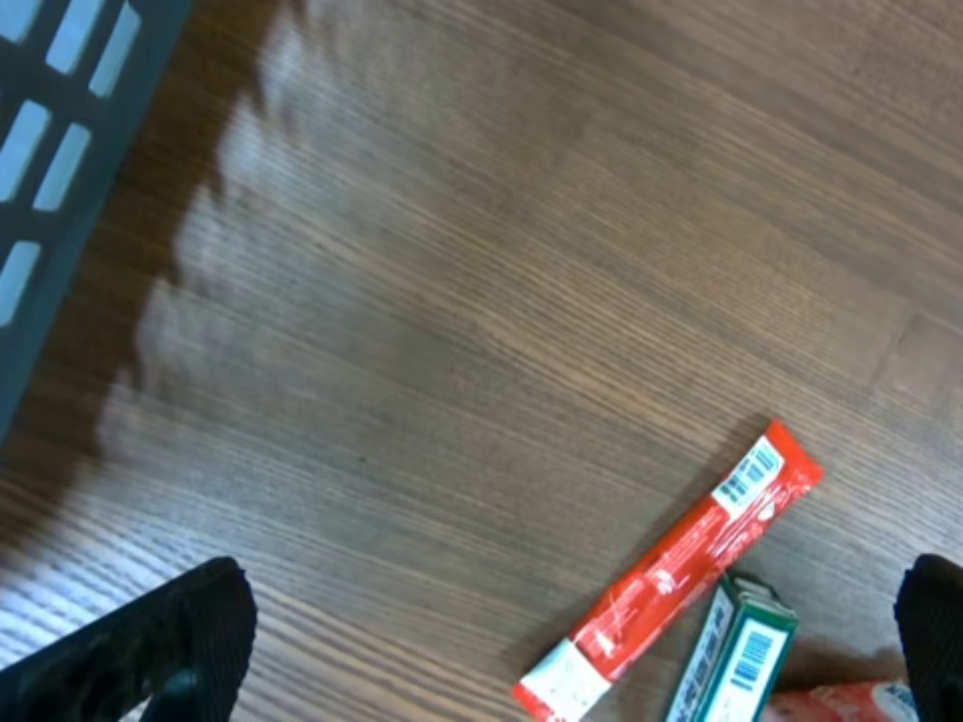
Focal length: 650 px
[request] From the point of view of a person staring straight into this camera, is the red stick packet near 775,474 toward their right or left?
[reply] Left
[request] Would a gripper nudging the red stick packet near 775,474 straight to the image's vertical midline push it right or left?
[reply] Left
